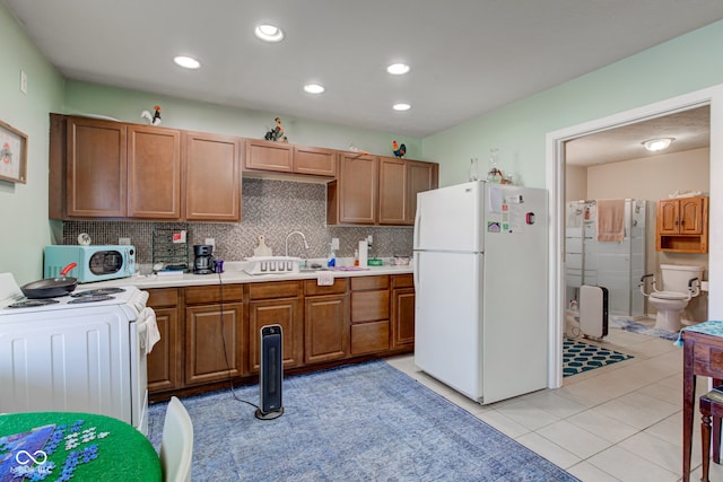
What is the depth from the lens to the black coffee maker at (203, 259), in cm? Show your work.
Edge pixels: (203, 244), (203, 274)
Physical size across the view ≈ 25.7 cm
Apparent size = 274 − 244 = 30 px
Focal length ≈ 370 px
Distance from the camera = focal length × physical size / apparent size = 370 × 25.7 / 30 = 317.0 cm
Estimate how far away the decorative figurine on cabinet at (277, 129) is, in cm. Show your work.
Edge pixels: (277, 117), (277, 141)
Physical size across the view ≈ 23.2 cm
Apparent size = 141 − 117 = 24 px
Distance from the camera = focal length × physical size / apparent size = 370 × 23.2 / 24 = 357.7 cm
